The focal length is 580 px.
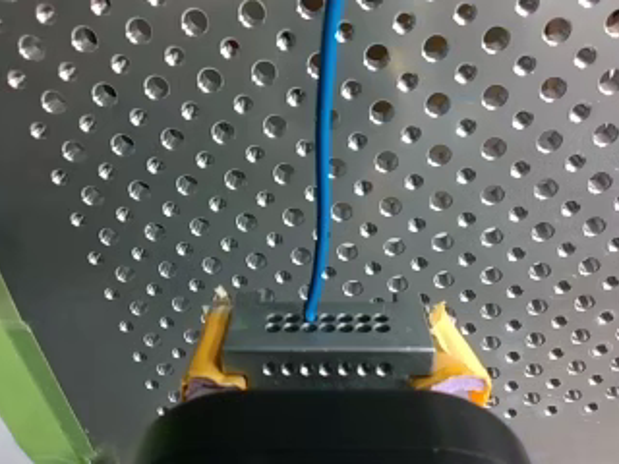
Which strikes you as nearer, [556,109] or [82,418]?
[556,109]

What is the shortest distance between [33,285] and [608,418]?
0.955 feet

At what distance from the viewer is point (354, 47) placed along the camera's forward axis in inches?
8.00

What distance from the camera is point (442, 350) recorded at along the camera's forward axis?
118 millimetres

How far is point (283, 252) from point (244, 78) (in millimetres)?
76

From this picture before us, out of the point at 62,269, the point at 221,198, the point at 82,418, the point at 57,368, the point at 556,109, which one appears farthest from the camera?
the point at 82,418

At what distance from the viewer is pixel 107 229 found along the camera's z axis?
25.0cm

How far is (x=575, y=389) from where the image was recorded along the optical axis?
287 mm

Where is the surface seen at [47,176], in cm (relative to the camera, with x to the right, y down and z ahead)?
(-10.6, -2.2, 23.7)

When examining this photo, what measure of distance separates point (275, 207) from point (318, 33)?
2.81 inches

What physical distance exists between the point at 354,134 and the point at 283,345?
128mm

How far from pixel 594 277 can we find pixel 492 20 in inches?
4.80

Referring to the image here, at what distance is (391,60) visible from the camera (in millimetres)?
205

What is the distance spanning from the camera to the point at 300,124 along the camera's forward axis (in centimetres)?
22.0

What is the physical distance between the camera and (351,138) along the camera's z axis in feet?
0.727

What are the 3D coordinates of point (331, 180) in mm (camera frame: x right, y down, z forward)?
(9, -20, 232)

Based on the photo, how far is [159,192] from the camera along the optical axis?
0.238m

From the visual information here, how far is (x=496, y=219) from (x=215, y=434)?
18.6 centimetres

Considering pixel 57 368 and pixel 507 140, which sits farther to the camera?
pixel 57 368

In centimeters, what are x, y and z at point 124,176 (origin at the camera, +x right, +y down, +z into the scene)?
(-7.4, -2.2, 23.6)

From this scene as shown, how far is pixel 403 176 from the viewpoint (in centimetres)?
22.9

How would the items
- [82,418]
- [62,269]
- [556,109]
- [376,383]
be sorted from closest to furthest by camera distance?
[376,383], [556,109], [62,269], [82,418]

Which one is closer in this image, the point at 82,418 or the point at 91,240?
the point at 91,240
